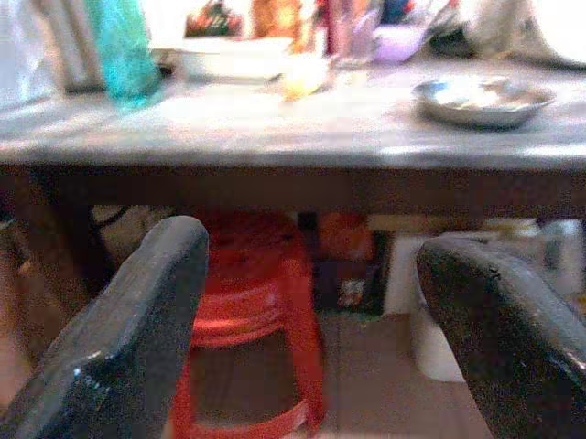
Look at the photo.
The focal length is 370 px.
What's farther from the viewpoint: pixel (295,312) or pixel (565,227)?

pixel (565,227)

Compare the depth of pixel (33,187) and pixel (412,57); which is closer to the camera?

pixel (33,187)

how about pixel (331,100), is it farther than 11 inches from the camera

yep

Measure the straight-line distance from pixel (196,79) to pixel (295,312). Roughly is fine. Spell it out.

nineteen inches

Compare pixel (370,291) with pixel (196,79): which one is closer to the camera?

pixel (196,79)

